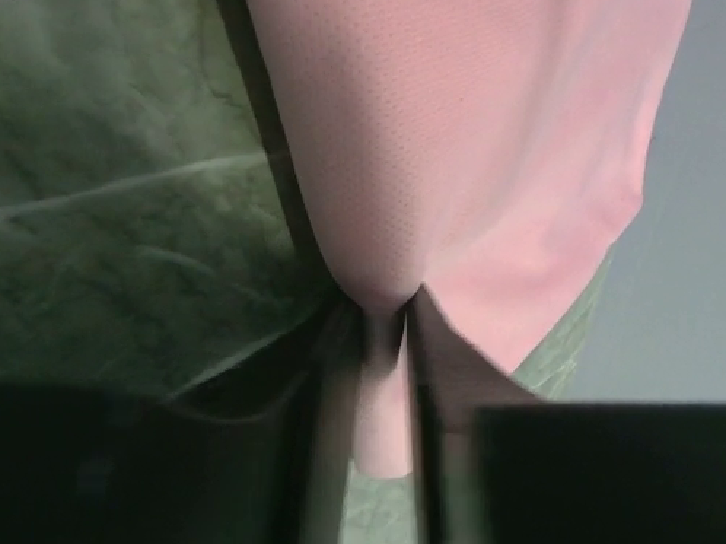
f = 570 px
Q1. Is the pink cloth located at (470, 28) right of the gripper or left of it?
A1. right

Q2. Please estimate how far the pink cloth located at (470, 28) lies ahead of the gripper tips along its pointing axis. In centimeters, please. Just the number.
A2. 1.4

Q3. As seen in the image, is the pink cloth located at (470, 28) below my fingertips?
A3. no

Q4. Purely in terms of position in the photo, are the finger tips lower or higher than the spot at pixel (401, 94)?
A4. lower

